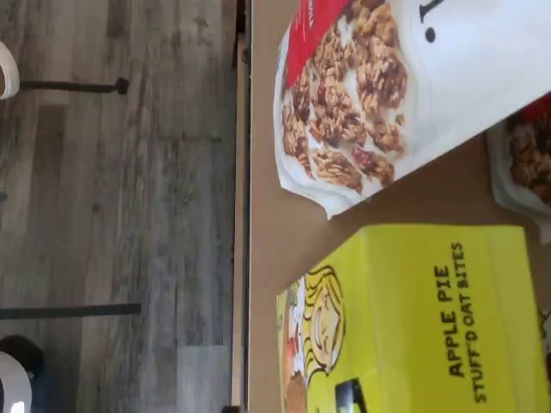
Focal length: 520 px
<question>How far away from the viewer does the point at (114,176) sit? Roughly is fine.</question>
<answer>105 cm</answer>
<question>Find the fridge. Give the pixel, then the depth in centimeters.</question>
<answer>Can't see any fridge</answer>
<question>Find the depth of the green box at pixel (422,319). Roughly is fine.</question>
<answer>14 cm</answer>
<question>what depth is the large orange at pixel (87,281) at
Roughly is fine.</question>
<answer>Not found</answer>
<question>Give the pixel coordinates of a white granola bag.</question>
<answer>(378,95)</answer>
